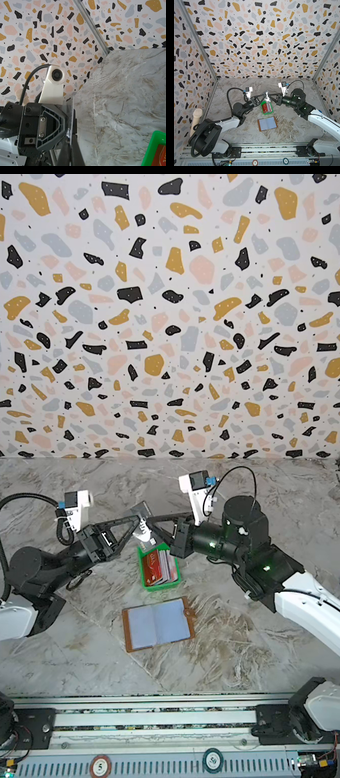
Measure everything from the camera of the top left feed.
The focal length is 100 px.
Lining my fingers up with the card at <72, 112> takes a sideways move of 0.4cm right.
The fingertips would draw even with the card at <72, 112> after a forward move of 2.3cm.
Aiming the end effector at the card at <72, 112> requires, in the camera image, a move up.
